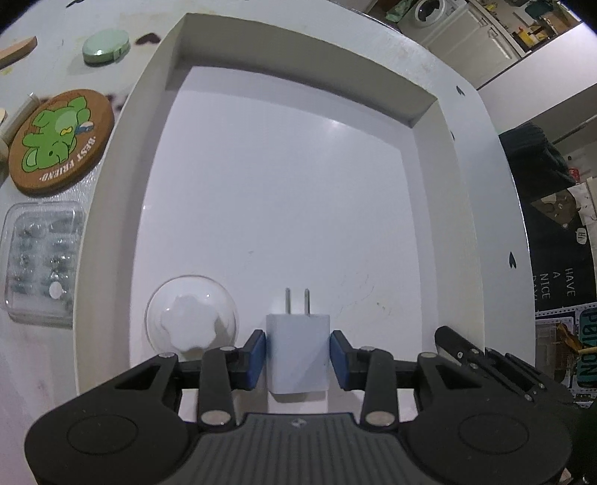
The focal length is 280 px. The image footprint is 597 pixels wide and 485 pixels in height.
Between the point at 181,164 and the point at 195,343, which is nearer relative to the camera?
the point at 195,343

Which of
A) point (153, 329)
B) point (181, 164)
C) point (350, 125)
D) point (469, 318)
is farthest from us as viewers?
point (350, 125)

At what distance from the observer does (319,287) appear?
0.191 m

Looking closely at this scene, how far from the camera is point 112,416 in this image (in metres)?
0.052

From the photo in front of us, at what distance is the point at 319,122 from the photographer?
220mm

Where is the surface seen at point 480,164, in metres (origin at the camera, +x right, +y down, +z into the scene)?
(0.277, -0.164, 0.332)

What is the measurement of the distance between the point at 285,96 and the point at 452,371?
0.787 ft

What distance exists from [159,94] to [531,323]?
1.827 feet

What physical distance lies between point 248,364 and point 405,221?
0.195m

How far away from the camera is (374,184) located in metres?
0.229

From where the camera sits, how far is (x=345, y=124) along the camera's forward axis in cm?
23.2

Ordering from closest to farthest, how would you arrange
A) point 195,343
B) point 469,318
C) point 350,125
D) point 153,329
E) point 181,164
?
point 195,343, point 153,329, point 181,164, point 469,318, point 350,125

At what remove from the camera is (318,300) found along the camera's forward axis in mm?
189

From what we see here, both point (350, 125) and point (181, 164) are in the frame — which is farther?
point (350, 125)

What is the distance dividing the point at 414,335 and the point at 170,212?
8.25 inches

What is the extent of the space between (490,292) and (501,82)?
175.6 centimetres

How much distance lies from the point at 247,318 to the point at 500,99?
1896 mm

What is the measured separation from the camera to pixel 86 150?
138 millimetres

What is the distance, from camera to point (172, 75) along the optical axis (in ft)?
0.570

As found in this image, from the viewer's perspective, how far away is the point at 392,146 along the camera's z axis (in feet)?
0.823

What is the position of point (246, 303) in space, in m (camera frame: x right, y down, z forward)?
(-0.032, 0.019, 0.170)

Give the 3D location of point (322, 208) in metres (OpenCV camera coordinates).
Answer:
(0.019, -0.048, 0.204)

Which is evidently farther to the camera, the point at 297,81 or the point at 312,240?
the point at 297,81
